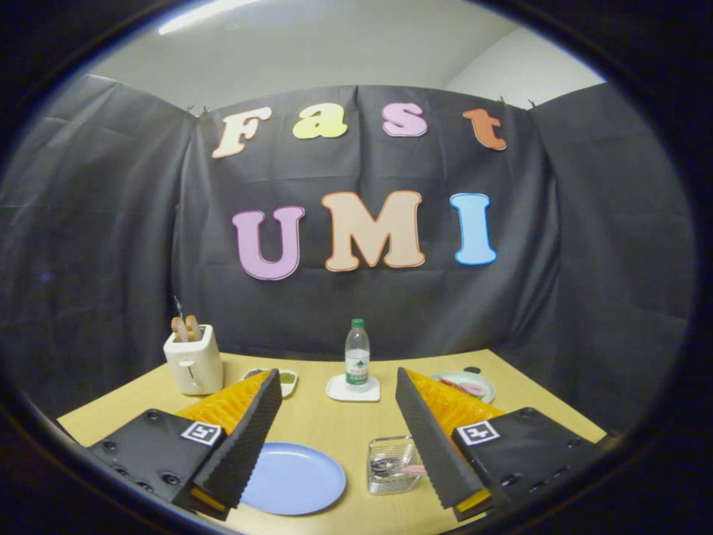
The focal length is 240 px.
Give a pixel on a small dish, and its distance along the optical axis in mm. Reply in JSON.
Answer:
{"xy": [287, 379], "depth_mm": 592}

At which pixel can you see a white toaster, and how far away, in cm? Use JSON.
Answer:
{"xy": [194, 361], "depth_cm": 45.3}

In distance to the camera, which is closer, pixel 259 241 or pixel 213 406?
pixel 213 406

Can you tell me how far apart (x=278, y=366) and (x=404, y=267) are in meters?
0.563

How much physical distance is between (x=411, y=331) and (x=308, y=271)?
17.15 inches

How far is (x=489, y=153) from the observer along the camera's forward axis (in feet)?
2.524

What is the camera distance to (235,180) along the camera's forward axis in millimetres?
859

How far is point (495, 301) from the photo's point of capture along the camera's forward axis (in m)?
0.761

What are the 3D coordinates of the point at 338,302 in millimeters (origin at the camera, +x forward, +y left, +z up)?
(833, 63, -140)

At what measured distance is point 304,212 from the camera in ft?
2.745

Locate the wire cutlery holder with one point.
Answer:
[392, 464]

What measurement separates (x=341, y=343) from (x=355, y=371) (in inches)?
11.63

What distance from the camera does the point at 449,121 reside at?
2.581 ft

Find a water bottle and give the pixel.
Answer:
(356, 355)

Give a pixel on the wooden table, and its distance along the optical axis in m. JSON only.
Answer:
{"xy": [319, 427], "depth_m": 0.405}

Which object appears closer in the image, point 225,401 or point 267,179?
point 225,401

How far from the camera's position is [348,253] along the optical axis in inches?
32.49

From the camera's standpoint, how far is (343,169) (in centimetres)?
82.9

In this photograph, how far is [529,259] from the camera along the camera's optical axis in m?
0.746

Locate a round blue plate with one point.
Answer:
[293,479]

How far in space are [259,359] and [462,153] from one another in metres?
1.150

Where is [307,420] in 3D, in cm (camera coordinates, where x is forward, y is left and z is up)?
(42.8, 10.6, -38.8)

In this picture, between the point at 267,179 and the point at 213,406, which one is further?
the point at 267,179
